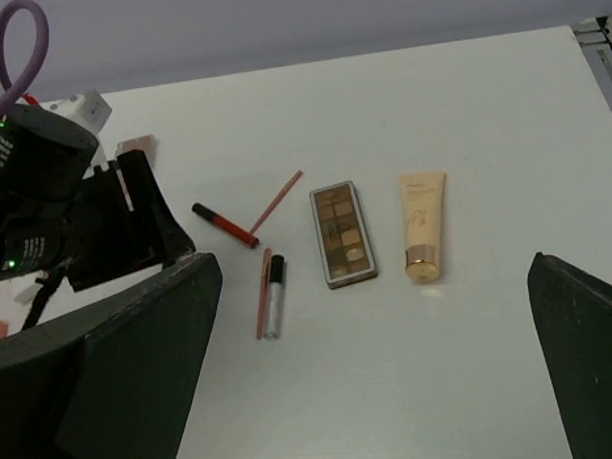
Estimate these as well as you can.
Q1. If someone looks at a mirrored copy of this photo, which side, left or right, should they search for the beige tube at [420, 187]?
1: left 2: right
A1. 1

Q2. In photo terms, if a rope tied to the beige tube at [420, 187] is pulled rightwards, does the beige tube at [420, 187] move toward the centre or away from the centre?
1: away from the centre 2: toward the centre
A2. 1

